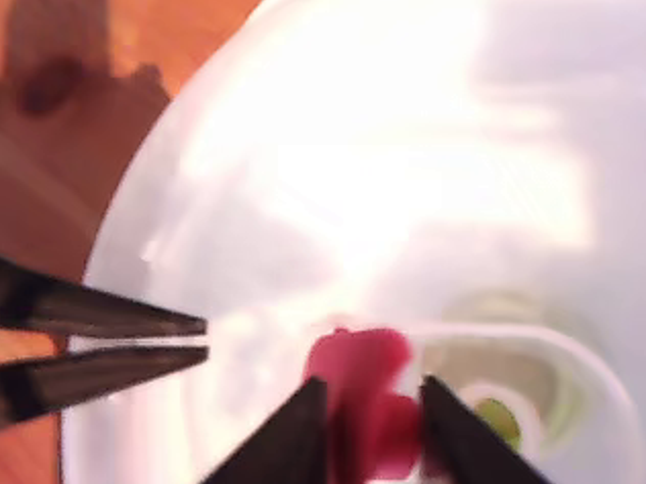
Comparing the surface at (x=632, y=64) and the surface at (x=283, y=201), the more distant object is the surface at (x=283, y=201).
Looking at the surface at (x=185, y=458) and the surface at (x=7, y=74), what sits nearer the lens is the surface at (x=185, y=458).
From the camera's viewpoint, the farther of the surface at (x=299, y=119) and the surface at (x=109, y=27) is the surface at (x=109, y=27).
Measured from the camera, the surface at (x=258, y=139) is twenty centimetres away.
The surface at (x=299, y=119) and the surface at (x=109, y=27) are nine centimetres apart.
